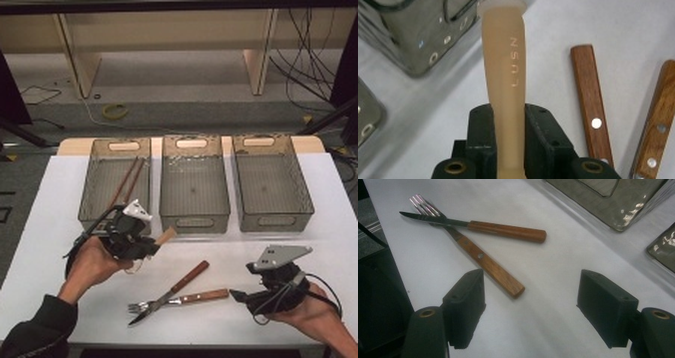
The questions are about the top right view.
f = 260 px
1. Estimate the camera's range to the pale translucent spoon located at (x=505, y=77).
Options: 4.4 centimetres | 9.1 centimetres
9.1 centimetres
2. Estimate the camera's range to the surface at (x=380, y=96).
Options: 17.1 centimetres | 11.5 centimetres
17.1 centimetres
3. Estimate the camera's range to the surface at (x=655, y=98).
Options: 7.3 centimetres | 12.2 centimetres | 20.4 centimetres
20.4 centimetres
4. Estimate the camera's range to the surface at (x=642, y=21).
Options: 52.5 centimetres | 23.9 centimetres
23.9 centimetres
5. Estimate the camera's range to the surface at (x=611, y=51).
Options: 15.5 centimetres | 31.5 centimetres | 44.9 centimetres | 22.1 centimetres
22.1 centimetres
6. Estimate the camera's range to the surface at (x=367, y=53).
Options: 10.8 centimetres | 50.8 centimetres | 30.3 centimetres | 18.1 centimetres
18.1 centimetres
